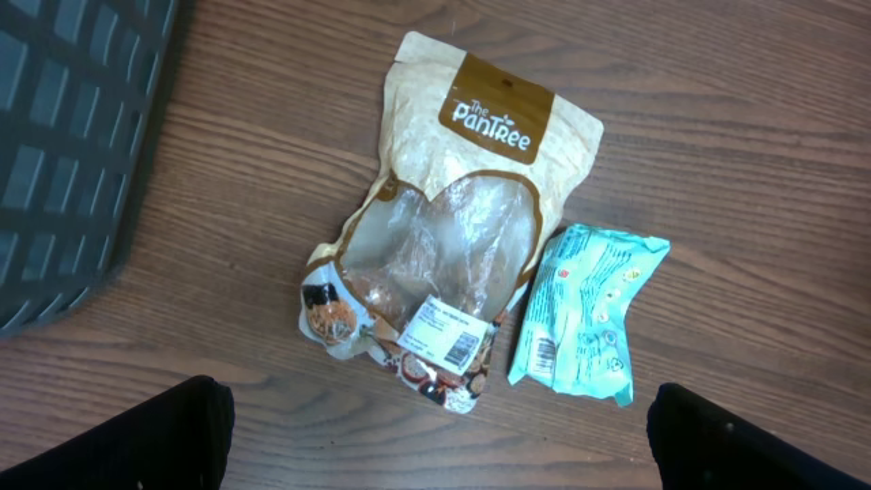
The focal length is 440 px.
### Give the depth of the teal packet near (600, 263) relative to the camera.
28.5 centimetres

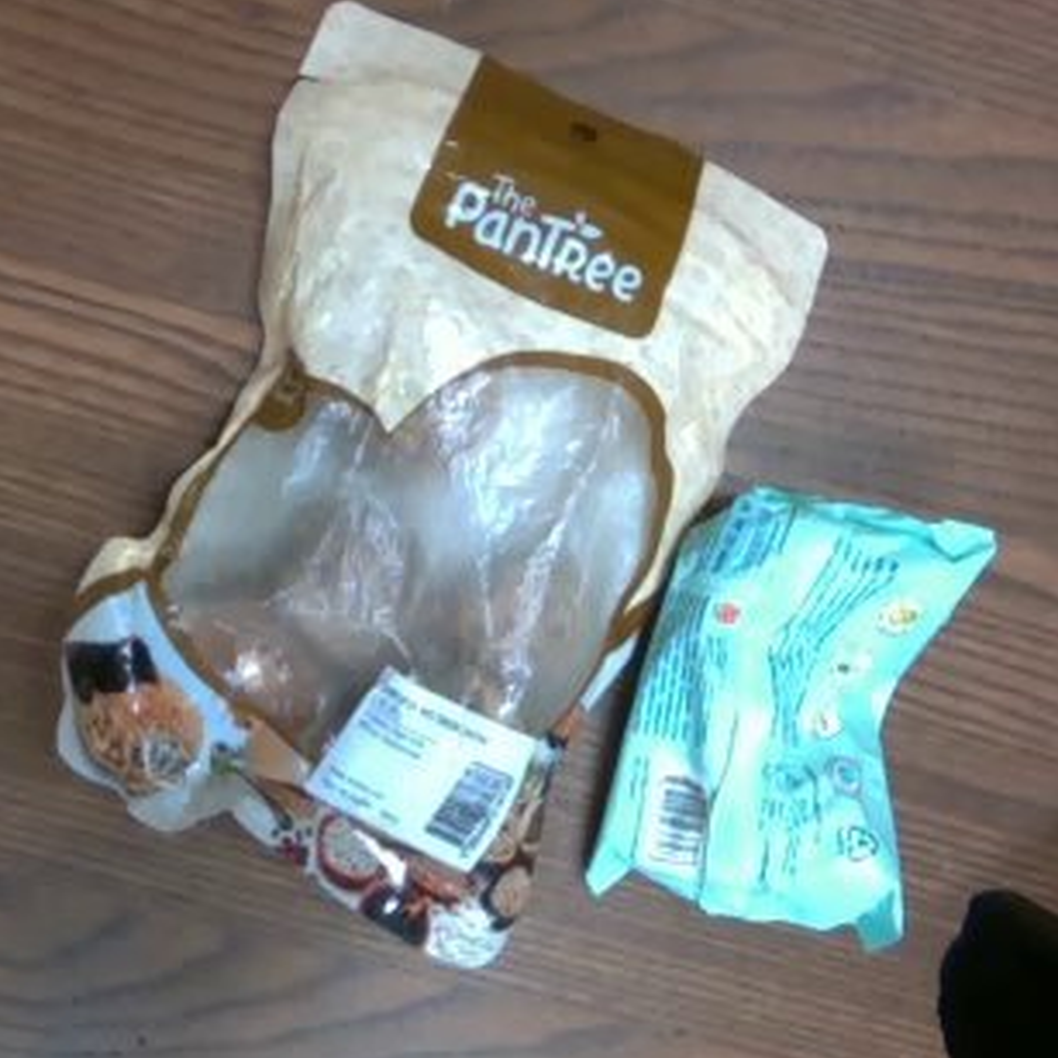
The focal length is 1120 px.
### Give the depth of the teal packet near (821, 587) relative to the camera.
28.5 centimetres

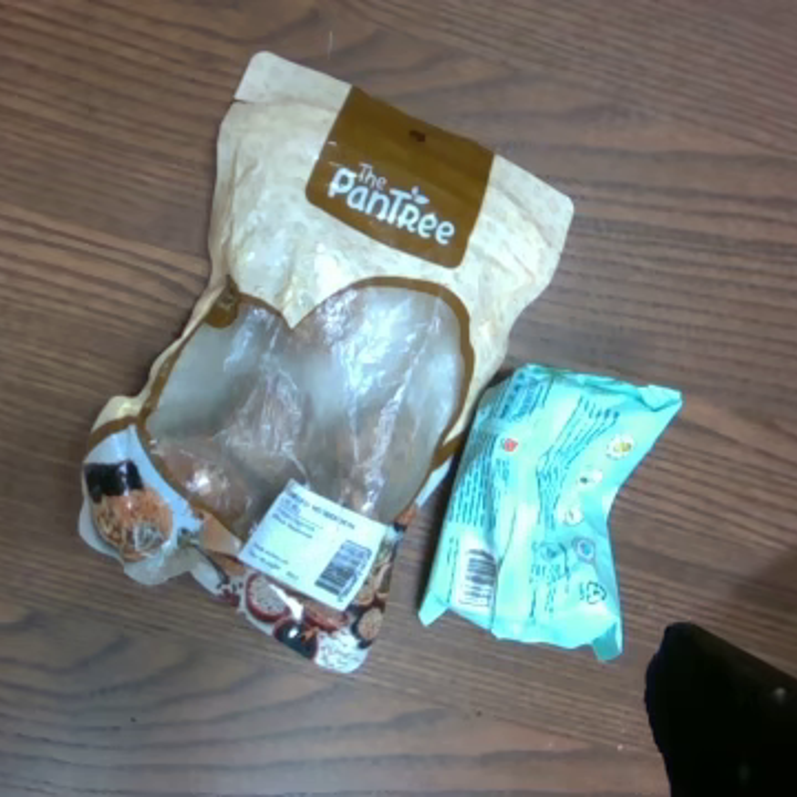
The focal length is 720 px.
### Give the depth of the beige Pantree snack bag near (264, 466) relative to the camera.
27.6 centimetres

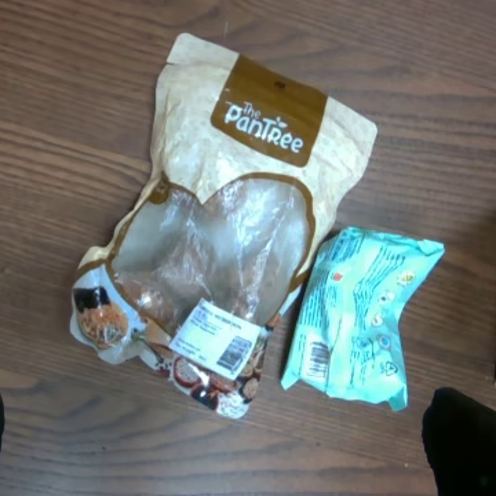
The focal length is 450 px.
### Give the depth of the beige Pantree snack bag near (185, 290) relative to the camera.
27.6 centimetres

